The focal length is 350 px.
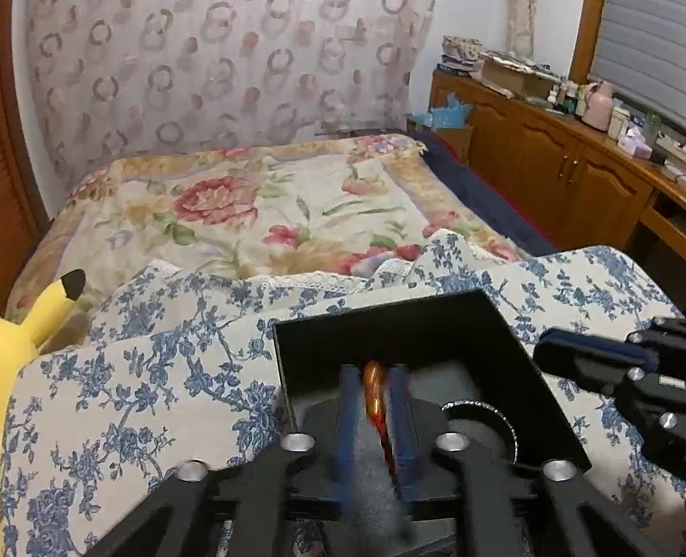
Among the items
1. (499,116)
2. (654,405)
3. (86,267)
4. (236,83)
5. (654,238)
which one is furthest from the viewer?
(236,83)

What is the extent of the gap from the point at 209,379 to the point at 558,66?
215.7cm

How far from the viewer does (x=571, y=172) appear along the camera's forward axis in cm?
117.5

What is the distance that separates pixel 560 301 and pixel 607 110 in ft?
4.910

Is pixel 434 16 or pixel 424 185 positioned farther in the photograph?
pixel 434 16

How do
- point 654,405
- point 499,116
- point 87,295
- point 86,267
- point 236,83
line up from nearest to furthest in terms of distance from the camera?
point 654,405
point 87,295
point 86,267
point 499,116
point 236,83

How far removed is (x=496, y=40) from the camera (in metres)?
1.673

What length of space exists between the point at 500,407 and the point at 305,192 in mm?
891

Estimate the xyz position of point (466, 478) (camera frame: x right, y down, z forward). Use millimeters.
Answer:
(26, 43, 61)

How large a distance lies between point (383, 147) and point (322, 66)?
85.8cm

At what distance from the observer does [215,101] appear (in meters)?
1.617

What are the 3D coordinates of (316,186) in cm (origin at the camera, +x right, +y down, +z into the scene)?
(-8.2, -27.7, 102.1)

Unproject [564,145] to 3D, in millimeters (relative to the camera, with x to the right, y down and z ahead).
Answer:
(927, -579, 1177)

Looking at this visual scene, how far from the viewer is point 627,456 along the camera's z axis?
0.527ft

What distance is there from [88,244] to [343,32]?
1.650 metres

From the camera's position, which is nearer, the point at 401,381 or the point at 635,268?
the point at 401,381

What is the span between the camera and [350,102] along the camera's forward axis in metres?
1.862

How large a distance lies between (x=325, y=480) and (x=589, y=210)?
1.495 m

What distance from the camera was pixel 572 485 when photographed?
0.171 feet

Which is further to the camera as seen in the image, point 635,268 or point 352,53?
point 352,53

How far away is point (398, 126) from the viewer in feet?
6.490

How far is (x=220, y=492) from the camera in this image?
0.067m

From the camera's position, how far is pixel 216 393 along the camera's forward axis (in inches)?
8.08
